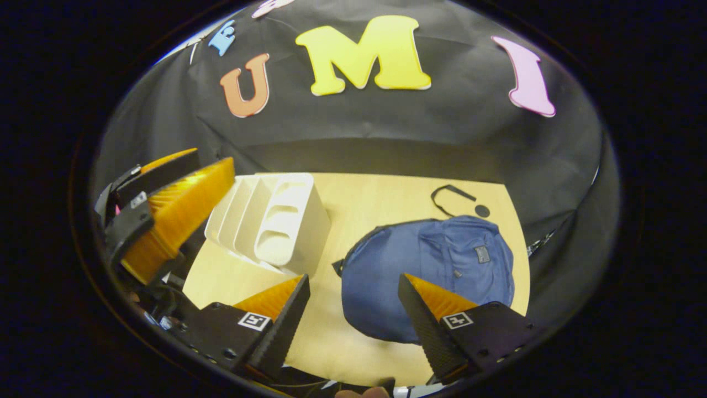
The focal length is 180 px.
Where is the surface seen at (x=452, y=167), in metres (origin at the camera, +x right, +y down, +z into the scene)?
(0.321, -0.133, 0.511)

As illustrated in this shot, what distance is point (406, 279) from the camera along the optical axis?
0.425 feet

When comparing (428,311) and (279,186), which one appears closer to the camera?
(428,311)

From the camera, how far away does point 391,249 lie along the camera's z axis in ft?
1.27

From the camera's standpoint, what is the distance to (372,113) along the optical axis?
17.84 inches

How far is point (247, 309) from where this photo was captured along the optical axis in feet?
0.23

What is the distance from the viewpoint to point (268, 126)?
57.5 cm

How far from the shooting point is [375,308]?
302mm

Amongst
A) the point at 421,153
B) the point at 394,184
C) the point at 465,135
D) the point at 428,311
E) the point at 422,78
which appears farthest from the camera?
the point at 394,184

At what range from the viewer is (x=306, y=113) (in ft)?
1.65

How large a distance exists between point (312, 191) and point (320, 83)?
14.99 inches

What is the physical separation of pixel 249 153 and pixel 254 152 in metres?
0.04

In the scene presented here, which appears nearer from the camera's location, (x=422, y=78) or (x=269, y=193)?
(x=422, y=78)

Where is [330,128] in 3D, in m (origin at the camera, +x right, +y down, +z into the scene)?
(-0.080, -0.276, 0.528)

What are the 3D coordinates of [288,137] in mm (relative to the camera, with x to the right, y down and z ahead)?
(-252, -281, 597)

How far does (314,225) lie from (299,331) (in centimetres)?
31.3

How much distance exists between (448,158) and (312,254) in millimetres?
502

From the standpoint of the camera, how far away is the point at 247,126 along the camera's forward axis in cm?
58.7

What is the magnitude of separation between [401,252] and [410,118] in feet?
1.31

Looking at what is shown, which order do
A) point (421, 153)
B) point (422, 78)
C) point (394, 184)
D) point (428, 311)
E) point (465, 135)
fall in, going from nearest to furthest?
point (428, 311) → point (422, 78) → point (465, 135) → point (421, 153) → point (394, 184)

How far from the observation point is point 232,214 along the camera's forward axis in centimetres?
40.2

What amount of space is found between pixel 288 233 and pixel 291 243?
0.087 feet

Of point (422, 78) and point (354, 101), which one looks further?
point (354, 101)
